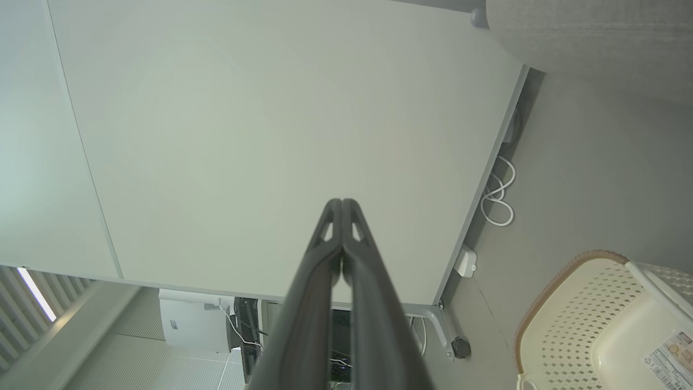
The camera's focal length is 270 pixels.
Distance from camera to the surface at <137, 242> minus distance to the basket seen at <601, 319>: what is it? Report lengths in cm.
44.9 cm
What's the z-distance of the surface at <217, 143> from the camera? Report lengths in cm.
72.2 cm
Which is farther away in this picture, the surface at <430, 314> or the surface at <449, 209>?
The surface at <430, 314>
Estimate how far from the lens the surface at <143, 28> is. Report lengths in cm.
59.0 cm
Need depth of the surface at <223, 183> from the camera. Report lengths in cm.
77.8 cm
Distance of the surface at <421, 142> from the lens? Report lengths in cm.
72.4 cm
